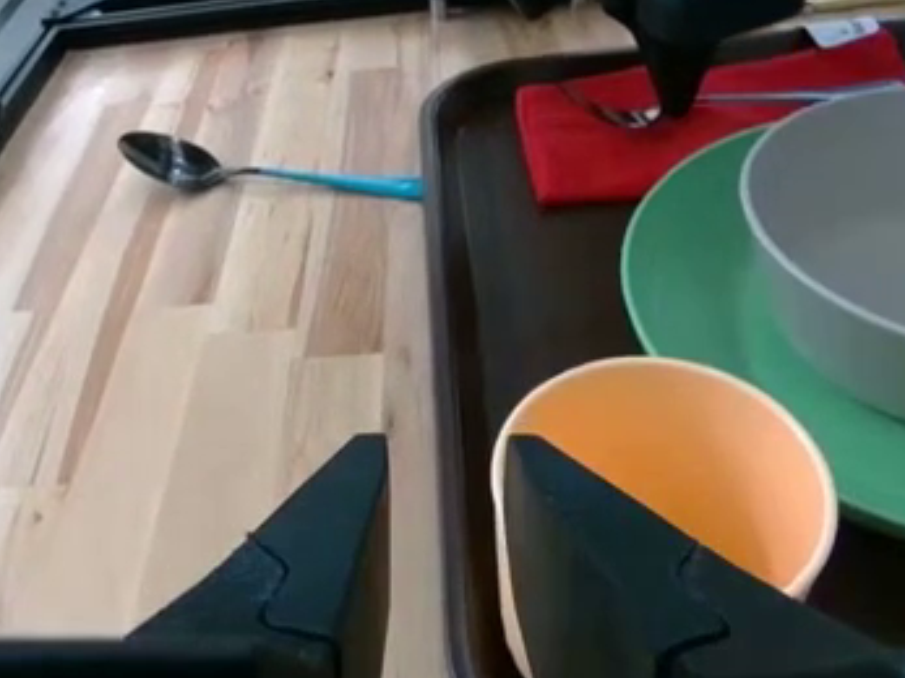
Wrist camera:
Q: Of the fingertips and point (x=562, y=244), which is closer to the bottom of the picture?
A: the fingertips
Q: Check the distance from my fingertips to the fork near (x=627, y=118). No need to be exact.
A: around 44 cm
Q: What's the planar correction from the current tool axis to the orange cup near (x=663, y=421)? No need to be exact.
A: 8 cm to the right; 6 cm down
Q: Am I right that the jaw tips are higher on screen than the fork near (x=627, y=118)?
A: no
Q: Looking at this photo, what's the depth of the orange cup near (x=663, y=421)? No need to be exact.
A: around 26 cm
